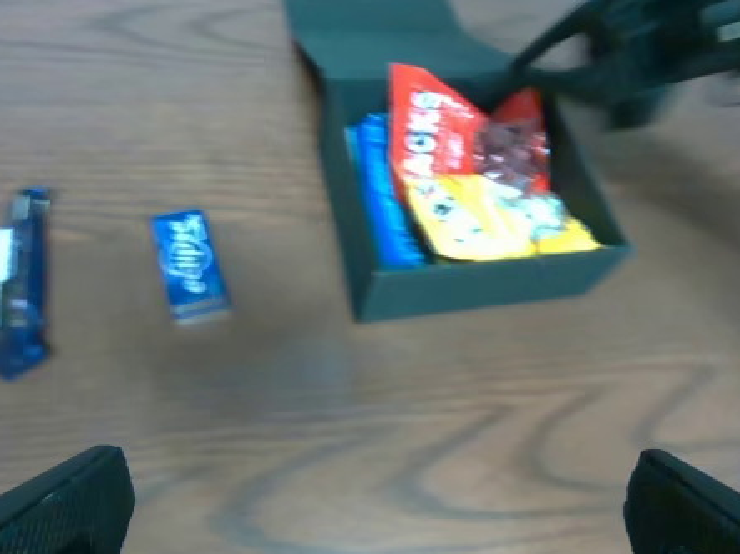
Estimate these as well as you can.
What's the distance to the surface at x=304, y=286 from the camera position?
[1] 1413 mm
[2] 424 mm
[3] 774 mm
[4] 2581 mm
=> 2
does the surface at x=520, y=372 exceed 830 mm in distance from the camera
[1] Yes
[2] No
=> 2
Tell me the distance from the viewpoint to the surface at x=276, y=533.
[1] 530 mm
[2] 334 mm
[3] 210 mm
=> 2
